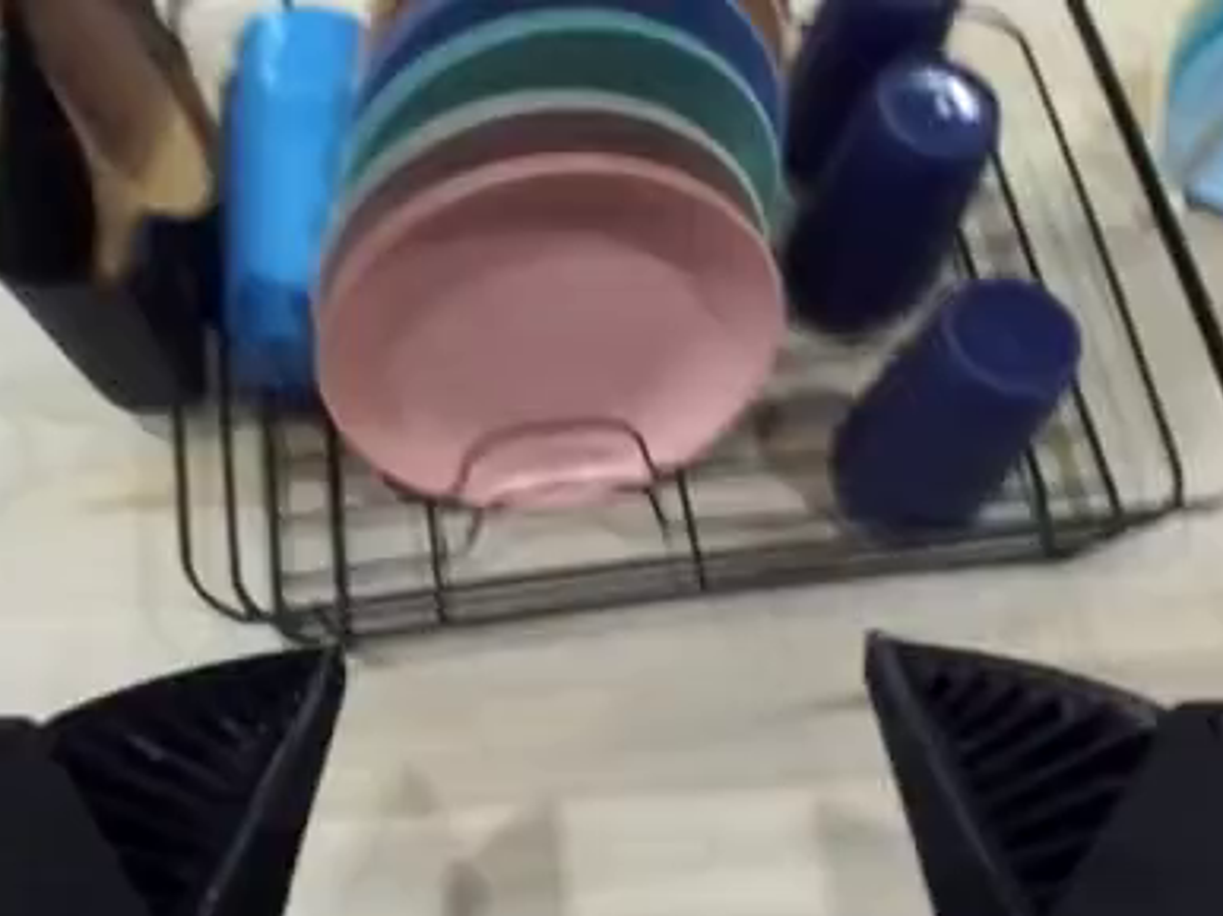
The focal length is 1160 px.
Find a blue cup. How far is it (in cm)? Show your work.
Pixel: (936, 432)
Edges: (862, 523), (1053, 295)
Span in pixels = sqrt((1053 - 862)**2 + (523 - 295)**2) = 297 px
True span ~ 12.2 cm
Distance = focal length * true span / span in pixels = 1160 * 12.2 / 297 = 47.6 cm
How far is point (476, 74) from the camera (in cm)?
39.4
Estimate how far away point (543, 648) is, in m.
0.488
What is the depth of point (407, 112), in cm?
40.0
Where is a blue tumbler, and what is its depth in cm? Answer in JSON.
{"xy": [838, 80], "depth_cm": 51.3}
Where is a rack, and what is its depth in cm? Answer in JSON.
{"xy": [331, 556], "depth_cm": 49.5}
